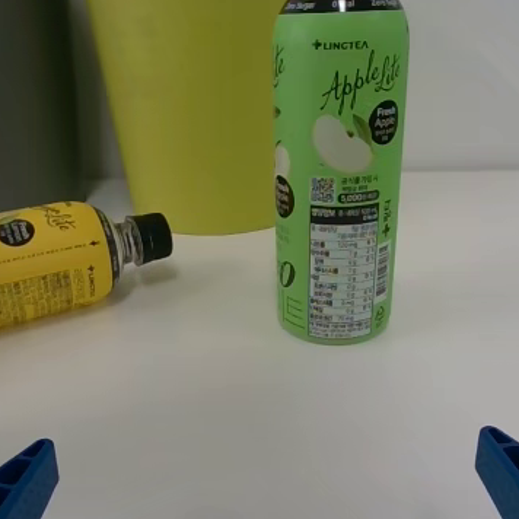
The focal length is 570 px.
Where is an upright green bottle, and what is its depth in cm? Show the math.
Position in the image: (340, 131)
Edges: (274, 116), (403, 116)
Size in pixels = 403 − 274 = 129 px
True size ≈ 5.9 cm
Distance = focal length × true size ÷ size in pixels = 570 × 5.9 ÷ 129 = 26.1 cm
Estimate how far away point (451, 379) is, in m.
0.278
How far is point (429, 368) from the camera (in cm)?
28.7
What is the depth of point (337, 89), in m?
0.245
